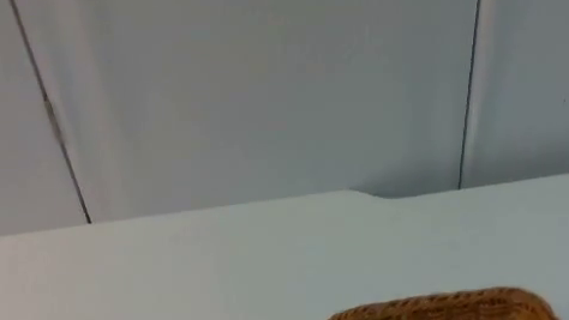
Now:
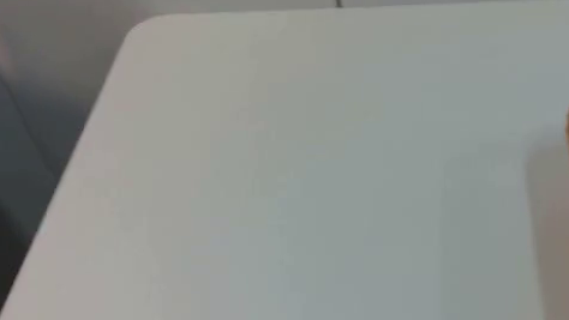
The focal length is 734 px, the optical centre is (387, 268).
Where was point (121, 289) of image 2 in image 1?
out of view
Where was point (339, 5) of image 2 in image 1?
[89, 221]
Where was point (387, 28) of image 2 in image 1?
[143, 240]
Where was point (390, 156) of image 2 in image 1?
out of view
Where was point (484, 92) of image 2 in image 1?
[245, 301]
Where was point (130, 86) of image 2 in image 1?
out of view
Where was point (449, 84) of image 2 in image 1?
[211, 296]
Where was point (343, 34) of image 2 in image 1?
[98, 251]
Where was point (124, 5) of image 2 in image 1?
out of view
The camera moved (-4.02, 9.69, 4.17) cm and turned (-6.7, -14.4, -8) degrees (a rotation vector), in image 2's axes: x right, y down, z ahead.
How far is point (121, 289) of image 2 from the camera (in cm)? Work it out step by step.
Match in image 1: out of view, so can't triangulate
Depth ~ 51.3 cm
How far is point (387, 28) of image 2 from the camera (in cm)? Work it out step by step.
Match in image 1: (143, 240)
Lens distortion: small
Corrected for the turn = (143, 240) rotated by (6.7, 14.4, 8) degrees = (345, 136)
Shift in y = 136 - 28 = 108 px
Pixels from centre = 136 - 268 = -132 px
Depth = (focal length * move down - pixels from centre * move ahead) / shift = (734 * 9.69 - (-132) * 4.17) / 108 = (7112.46 - (-550.44)) / 108 = 7662.9 / 108 = 71.0 cm
